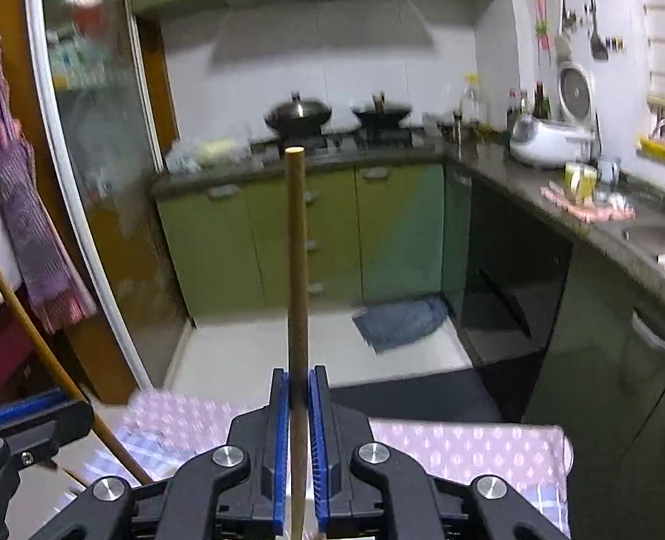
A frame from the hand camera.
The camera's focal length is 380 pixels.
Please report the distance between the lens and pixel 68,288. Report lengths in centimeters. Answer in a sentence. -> Pixel 68,288 has a depth from the camera of 106.7 centimeters.
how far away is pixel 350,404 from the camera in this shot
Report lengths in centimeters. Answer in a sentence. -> The camera is separated from pixel 350,404 by 141.0 centimeters.
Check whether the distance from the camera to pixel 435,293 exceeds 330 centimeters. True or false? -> False.
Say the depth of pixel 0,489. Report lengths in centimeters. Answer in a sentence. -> The distance from the camera to pixel 0,489 is 6.8 centimeters.
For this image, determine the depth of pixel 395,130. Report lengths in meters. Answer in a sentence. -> The depth of pixel 395,130 is 1.738 meters.
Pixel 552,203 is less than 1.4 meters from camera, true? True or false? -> True.
